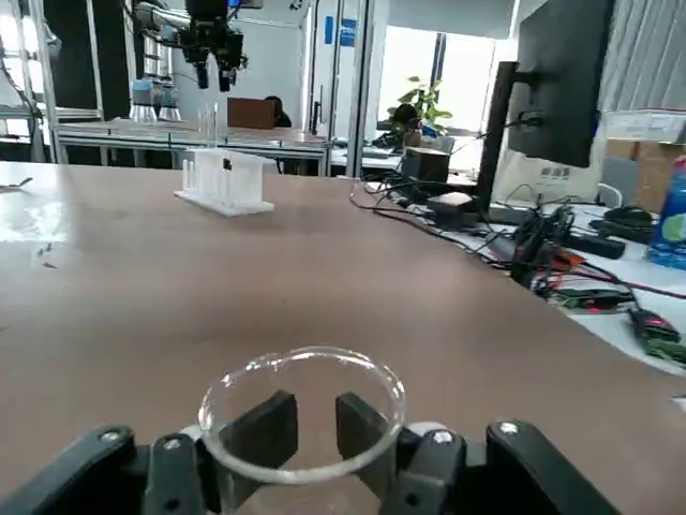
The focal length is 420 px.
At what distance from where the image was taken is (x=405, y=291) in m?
0.464

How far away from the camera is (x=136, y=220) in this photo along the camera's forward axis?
0.659m

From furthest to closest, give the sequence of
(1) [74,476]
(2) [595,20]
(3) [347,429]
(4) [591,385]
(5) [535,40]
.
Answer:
(5) [535,40] > (2) [595,20] > (4) [591,385] > (3) [347,429] > (1) [74,476]

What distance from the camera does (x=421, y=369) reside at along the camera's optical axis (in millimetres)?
312

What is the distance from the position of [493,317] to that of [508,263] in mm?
175

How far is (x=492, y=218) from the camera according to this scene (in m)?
0.908

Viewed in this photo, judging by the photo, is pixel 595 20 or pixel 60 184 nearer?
pixel 595 20

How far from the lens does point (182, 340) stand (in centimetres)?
32.4

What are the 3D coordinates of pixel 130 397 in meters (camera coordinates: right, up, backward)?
(-0.133, -0.086, -0.256)

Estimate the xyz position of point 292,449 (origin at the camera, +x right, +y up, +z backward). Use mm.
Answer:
(-17, -62, -135)

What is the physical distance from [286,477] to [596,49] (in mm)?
764

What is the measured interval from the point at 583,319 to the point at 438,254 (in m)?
0.219

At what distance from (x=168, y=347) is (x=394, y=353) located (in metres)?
0.175

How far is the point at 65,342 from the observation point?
0.307 metres

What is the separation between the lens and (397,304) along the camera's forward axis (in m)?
0.426

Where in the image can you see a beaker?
(302, 411)

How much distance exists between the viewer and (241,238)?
23.92 inches

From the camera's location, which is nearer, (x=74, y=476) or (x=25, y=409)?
(x=74, y=476)
